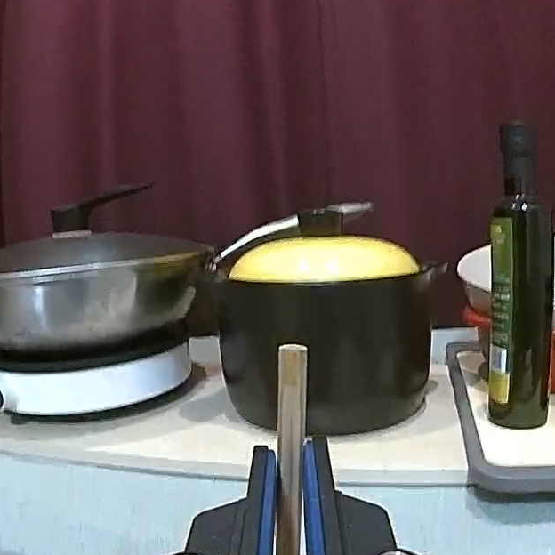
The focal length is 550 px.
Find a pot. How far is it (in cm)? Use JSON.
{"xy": [353, 298], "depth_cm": 47.5}
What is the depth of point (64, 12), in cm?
85.2
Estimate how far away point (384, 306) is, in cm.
48.4
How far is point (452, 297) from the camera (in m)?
0.833
